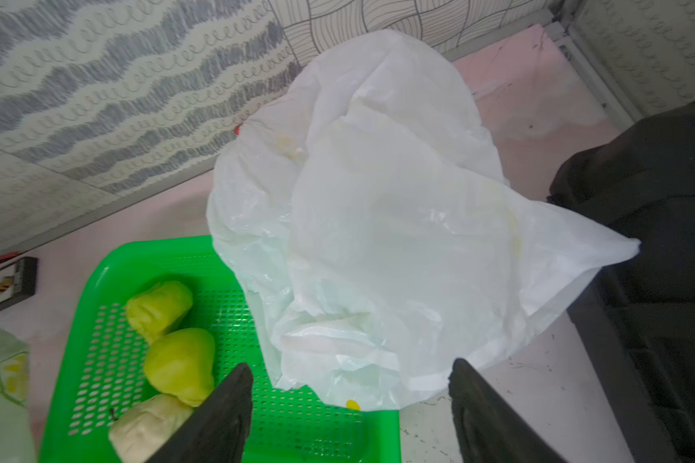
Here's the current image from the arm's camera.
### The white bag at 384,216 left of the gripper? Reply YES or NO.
NO.

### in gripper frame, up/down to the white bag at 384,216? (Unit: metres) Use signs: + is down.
-0.011

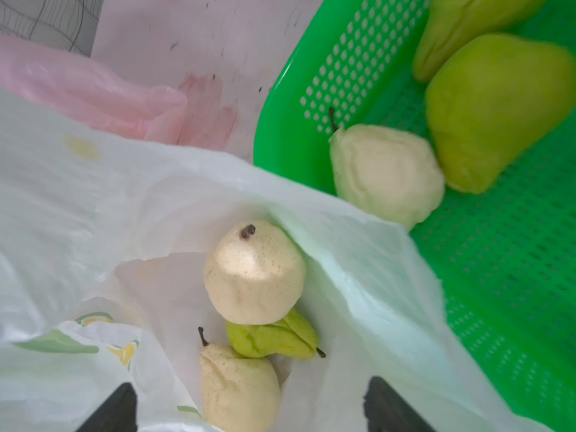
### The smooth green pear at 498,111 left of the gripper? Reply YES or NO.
NO.

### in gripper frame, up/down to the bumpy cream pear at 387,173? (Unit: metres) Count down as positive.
-0.037

